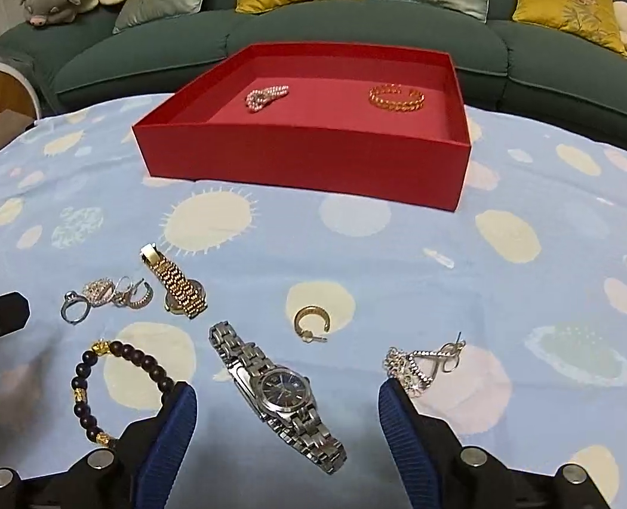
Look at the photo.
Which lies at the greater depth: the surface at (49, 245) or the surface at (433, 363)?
surface at (49, 245)

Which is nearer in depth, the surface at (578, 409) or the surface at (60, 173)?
surface at (578, 409)

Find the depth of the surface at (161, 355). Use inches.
6.5

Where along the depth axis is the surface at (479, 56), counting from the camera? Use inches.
27.9

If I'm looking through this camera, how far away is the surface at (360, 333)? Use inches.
6.7

